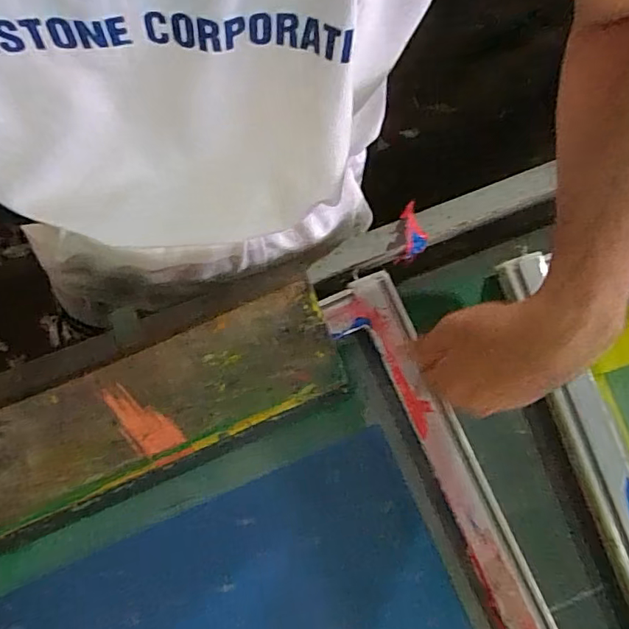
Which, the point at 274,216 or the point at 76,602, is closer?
the point at 274,216

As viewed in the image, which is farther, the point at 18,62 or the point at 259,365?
the point at 259,365

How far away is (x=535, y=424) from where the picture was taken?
1.645ft

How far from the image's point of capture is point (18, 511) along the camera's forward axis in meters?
0.445

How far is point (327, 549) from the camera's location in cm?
48.3

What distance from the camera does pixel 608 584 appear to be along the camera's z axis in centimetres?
47.7

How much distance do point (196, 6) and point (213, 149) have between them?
0.101 m

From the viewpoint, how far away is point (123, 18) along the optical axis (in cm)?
22.6

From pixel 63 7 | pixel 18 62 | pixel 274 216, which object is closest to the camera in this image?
pixel 63 7

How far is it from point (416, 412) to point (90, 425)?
28.8 centimetres

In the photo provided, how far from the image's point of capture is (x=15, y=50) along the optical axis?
9.11 inches

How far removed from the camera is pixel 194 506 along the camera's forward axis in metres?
0.478

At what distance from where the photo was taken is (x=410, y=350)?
0.482 m

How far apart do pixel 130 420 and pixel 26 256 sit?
1.252 metres

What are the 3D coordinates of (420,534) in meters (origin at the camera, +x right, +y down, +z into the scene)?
(0.098, 0.205, 0.482)

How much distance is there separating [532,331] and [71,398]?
359 mm

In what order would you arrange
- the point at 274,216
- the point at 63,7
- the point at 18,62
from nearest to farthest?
the point at 63,7
the point at 18,62
the point at 274,216

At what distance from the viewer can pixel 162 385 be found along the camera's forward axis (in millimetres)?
438

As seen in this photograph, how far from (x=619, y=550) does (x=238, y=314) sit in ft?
1.327

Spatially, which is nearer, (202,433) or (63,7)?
(63,7)

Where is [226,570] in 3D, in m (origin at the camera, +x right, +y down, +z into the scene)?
(-0.081, 0.234, 0.470)

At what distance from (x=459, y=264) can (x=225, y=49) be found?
366mm

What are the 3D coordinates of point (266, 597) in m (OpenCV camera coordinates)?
(-0.045, 0.260, 0.474)
